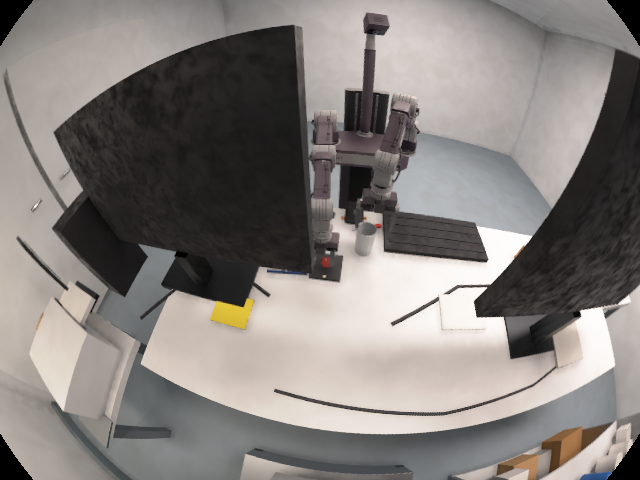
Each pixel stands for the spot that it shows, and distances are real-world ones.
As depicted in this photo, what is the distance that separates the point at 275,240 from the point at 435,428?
0.760 m

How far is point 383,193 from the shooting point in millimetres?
649

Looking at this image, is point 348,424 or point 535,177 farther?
point 535,177

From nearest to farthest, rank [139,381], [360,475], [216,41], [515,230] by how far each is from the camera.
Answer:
[216,41]
[360,475]
[139,381]
[515,230]

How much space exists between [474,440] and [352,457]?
0.840 m

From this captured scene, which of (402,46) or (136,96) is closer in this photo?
(136,96)

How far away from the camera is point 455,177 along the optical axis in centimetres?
270.2

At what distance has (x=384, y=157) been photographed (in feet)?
1.869

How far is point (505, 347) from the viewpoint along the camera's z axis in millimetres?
599

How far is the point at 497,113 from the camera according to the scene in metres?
2.942

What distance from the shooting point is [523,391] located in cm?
46.2

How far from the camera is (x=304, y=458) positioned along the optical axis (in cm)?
87.9

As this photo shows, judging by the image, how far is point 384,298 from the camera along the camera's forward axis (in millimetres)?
790

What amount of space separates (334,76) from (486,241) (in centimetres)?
375.5

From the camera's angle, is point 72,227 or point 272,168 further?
point 72,227

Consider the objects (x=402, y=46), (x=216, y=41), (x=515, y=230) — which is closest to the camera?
(x=216, y=41)

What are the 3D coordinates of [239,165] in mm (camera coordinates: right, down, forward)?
(-155, -143, 398)

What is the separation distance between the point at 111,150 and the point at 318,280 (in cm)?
82.4

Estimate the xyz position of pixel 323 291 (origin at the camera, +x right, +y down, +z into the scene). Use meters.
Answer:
(0.013, 0.190, 0.818)

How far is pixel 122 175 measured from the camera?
1.481 feet

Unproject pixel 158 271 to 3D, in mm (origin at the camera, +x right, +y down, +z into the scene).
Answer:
(-1553, 303, 1768)

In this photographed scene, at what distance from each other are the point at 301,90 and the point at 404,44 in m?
4.035

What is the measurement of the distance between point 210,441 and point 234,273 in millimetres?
1197
